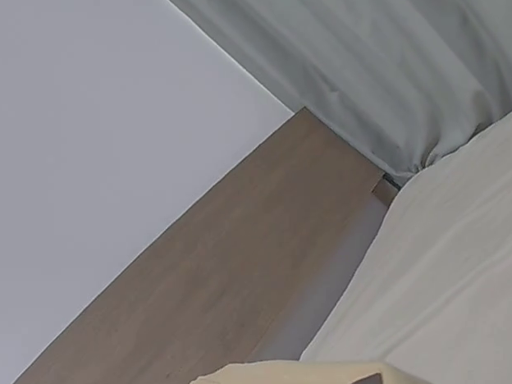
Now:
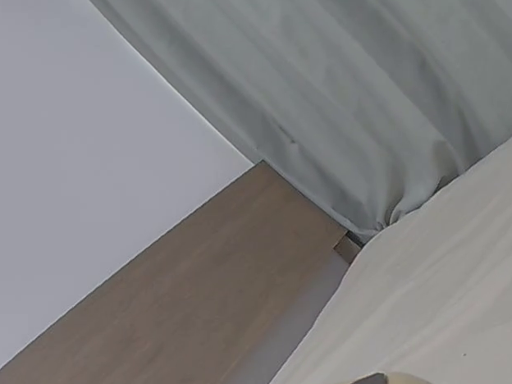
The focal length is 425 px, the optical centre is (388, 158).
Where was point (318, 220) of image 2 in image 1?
[358, 163]
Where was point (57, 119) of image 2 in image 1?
[103, 73]
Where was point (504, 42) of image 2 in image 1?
out of view
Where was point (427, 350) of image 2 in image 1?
[505, 265]
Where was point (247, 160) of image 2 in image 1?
[288, 108]
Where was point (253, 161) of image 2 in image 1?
[295, 108]
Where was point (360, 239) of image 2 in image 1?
[397, 181]
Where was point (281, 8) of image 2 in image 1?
out of view
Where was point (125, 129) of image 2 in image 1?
[171, 80]
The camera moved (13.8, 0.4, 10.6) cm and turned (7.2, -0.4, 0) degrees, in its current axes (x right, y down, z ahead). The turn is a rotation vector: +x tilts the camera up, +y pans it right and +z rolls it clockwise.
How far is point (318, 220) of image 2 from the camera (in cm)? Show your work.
In image 1: (358, 163)
Lens distortion: small
Without the rotation = (358, 163) rotated by (-7.2, 0.4, 0) degrees = (361, 217)
Disparity in x = 361 − 318 = 43 px
Pixels from centre = 361 − 388 = -27 px
Depth = (focal length × move right − pixels from centre × move ahead) ÷ disparity = (425 × 13.8 − (-27) × 10.6) ÷ 43 = (5865 − (-286.2)) ÷ 43 = 6151.2 ÷ 43 = 143.1 cm
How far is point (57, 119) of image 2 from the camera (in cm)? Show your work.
In image 1: (103, 73)
Lens distortion: too large to triangulate
Depth by eye ≈ 116.7 cm
